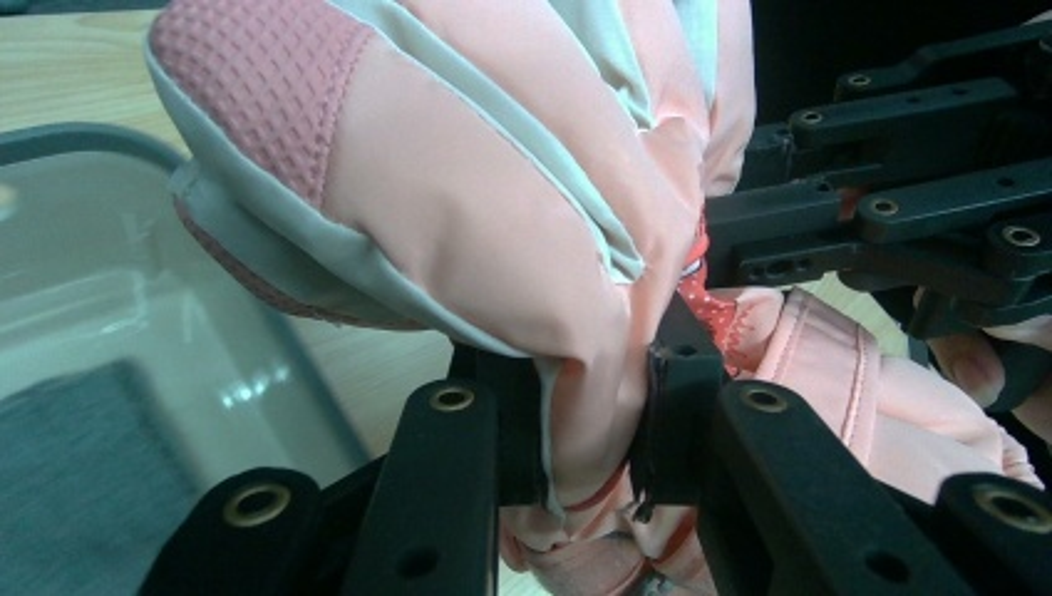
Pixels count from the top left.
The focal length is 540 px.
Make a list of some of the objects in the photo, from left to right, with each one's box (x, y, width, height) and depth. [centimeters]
1. gray cloth: [0, 363, 196, 233]; 21.6 cm
2. clear plastic bin: [0, 124, 367, 470]; 24.2 cm

